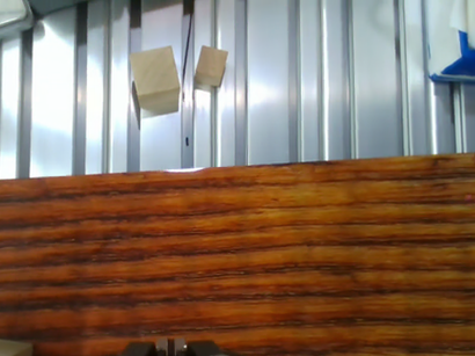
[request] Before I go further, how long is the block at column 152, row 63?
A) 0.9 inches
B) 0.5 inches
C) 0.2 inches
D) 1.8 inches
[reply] D
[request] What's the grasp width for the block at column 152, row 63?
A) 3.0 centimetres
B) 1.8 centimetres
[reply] A
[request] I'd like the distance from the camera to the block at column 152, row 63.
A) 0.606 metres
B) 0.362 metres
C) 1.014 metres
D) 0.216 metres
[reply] B
